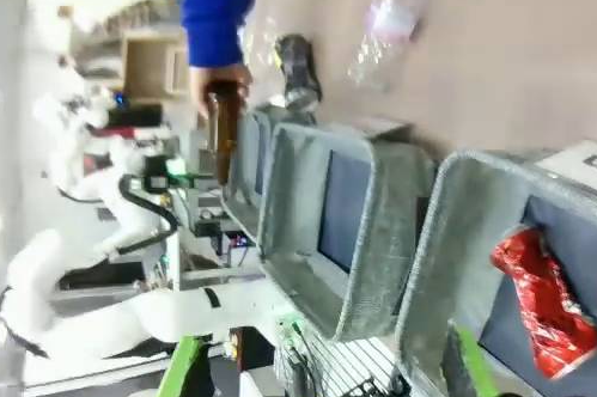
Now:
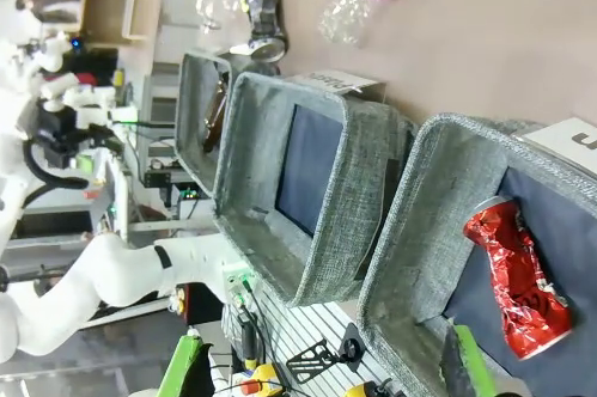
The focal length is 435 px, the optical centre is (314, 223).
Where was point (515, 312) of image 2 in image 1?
[541, 334]
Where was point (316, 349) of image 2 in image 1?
[364, 387]
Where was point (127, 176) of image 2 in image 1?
[178, 226]
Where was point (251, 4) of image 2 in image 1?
[284, 57]
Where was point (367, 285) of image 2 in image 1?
[402, 318]
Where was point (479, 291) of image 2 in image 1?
[510, 318]
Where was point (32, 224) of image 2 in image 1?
[85, 275]
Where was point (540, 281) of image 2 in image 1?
[565, 303]
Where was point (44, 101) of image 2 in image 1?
[92, 155]
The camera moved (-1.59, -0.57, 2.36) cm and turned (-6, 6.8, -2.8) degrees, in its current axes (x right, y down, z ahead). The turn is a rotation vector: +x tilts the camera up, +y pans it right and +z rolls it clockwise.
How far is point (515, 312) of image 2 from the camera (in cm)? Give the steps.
Same point in image 1: (541, 334)
Lens distortion: too large to triangulate
Depth ~ 29.6 cm
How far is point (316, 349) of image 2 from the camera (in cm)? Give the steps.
Same point in image 1: (364, 387)
Lens distortion: too large to triangulate
Depth ~ 77.3 cm
